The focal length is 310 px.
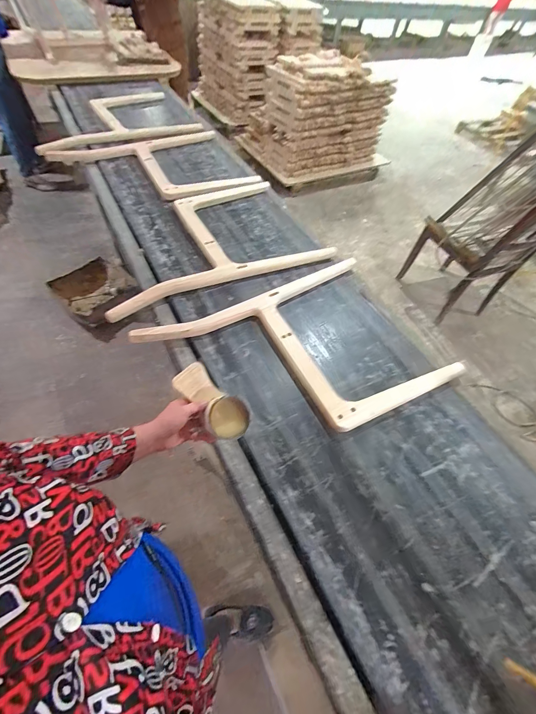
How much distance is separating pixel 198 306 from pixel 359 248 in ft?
5.632

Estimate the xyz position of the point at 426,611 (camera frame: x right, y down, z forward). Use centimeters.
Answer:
(29.5, 47.5, 57.0)

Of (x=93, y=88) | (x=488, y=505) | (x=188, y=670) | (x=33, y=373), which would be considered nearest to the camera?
(x=188, y=670)

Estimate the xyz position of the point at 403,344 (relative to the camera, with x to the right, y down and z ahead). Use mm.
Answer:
(407, -38, 920)

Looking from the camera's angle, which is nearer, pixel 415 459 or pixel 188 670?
pixel 188 670

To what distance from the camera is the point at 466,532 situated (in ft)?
2.111

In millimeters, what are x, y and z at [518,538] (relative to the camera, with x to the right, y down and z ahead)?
(532, 386, 648)

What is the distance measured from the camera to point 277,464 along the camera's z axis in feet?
2.276

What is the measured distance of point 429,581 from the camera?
593mm

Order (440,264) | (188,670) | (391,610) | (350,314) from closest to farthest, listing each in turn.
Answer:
(188,670)
(391,610)
(350,314)
(440,264)

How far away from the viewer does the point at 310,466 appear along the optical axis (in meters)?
0.697

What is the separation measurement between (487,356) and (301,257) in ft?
5.165

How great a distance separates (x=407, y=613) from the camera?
0.565 meters

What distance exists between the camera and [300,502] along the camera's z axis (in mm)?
650

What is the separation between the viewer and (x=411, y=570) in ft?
1.976

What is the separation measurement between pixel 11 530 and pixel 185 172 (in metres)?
1.577

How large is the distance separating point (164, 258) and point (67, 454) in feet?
2.580

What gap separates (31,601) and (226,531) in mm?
1180

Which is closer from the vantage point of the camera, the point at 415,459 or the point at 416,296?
the point at 415,459

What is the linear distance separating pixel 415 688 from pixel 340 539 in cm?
23.4

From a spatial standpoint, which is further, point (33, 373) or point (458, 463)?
point (33, 373)

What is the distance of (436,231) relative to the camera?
5.550ft

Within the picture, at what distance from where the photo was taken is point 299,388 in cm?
79.6
